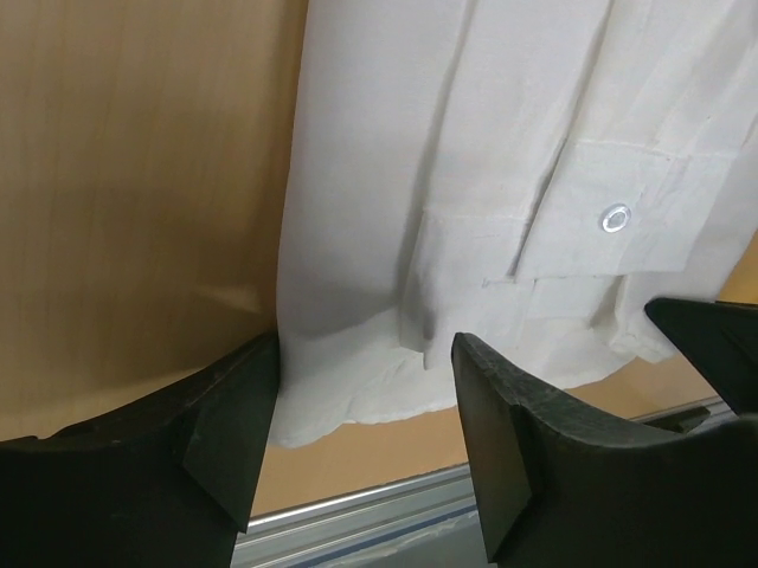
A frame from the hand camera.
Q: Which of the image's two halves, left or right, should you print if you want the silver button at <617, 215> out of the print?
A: left
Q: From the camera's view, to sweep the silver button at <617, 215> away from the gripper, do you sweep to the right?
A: yes
